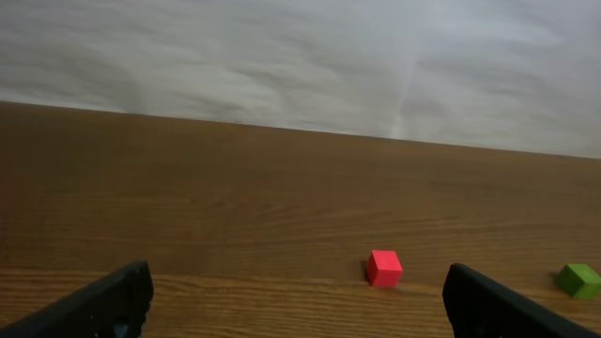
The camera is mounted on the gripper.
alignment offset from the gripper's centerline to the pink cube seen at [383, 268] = right 3.1 inches, down 5.9 inches
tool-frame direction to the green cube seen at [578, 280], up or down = down
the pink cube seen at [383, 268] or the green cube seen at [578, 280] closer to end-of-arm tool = pink cube
